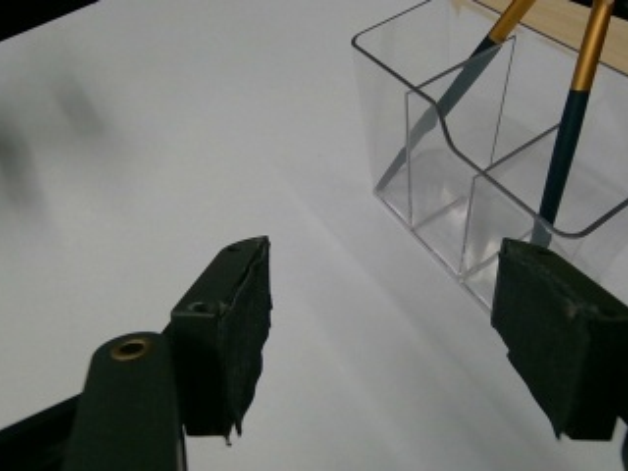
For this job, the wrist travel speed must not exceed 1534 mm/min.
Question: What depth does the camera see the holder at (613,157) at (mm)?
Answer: 170 millimeters

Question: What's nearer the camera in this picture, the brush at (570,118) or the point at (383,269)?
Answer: the brush at (570,118)

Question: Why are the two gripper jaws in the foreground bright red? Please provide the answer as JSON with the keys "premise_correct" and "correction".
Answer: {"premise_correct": false, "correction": "The two gripper jaws are not bright red; they are very dark, nearly black."}

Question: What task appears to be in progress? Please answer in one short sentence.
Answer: The gripper appears to be putting slender brush-like items into a divided organiser or taking them out of it.

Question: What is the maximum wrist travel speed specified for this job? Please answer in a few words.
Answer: 1534 mm/min

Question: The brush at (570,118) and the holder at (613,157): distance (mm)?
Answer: 31 millimeters

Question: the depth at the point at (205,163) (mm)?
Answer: 317 millimeters

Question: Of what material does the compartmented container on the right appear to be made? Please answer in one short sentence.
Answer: It appears to be made of clear, rigid plastic such as acrylic.

